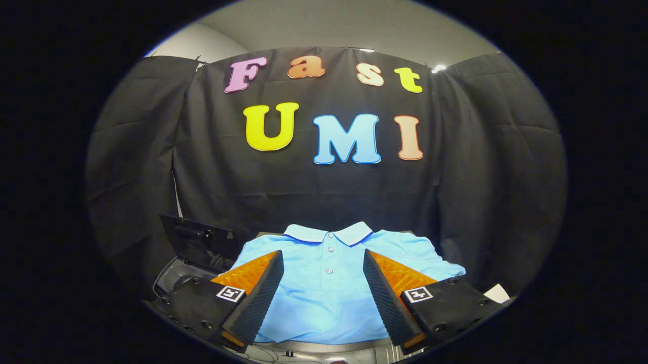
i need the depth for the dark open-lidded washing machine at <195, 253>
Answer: 37.9cm from the camera.
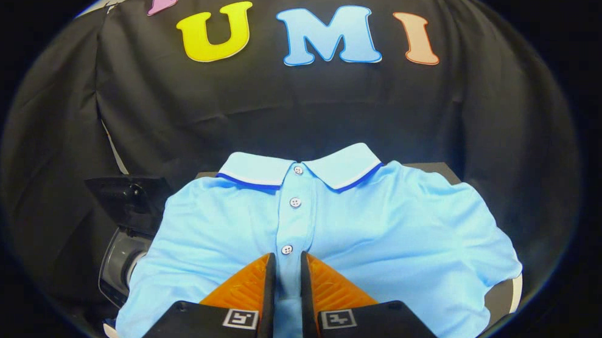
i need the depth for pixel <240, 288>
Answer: 8.5cm from the camera.
